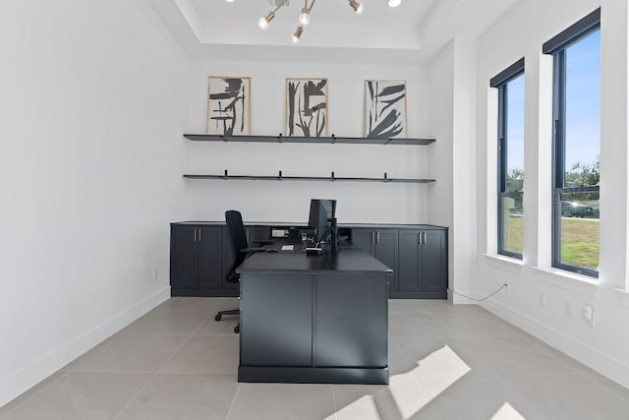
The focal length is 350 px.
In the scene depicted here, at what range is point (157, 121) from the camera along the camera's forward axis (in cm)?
423

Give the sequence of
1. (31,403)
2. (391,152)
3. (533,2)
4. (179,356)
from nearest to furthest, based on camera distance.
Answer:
(31,403) < (179,356) < (533,2) < (391,152)

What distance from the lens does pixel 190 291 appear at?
4.74 metres

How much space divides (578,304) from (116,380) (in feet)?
11.7

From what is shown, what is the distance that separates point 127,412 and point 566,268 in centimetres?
362

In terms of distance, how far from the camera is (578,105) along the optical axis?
3027mm

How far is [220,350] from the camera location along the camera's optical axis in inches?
117

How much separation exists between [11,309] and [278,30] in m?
4.24

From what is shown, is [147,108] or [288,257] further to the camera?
[147,108]

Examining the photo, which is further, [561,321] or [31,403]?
[561,321]

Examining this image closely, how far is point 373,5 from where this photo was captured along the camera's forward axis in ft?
14.2

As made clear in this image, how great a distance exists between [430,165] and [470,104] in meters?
1.06

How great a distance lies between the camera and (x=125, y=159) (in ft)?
11.5

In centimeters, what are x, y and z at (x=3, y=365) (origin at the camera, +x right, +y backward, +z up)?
(-191, -212, -95)

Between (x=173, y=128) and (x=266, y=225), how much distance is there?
1830mm

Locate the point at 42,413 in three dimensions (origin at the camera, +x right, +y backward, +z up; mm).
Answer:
(-1591, -2027, -1191)

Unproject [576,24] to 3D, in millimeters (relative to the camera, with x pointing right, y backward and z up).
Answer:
(2194, -2900, 1556)

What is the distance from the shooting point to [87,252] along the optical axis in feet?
9.59

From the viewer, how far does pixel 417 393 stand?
2273 mm

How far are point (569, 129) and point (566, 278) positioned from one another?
4.40 ft

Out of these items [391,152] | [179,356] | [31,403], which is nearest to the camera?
[31,403]

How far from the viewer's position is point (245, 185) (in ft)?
17.4

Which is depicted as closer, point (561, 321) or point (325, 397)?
point (325, 397)
